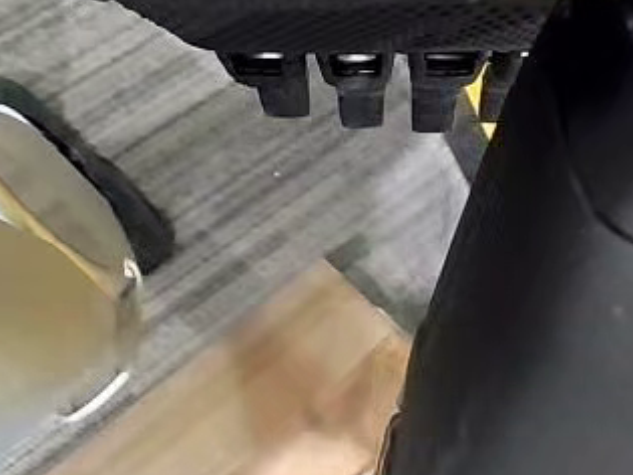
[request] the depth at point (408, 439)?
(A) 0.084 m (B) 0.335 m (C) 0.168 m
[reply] A
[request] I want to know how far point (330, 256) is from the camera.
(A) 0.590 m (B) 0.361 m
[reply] A
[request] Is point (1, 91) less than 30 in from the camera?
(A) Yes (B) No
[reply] A
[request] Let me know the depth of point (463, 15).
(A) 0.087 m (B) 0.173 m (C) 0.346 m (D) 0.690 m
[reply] A
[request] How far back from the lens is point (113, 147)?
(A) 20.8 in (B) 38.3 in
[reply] A
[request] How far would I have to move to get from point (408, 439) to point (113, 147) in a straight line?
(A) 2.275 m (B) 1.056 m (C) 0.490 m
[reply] C
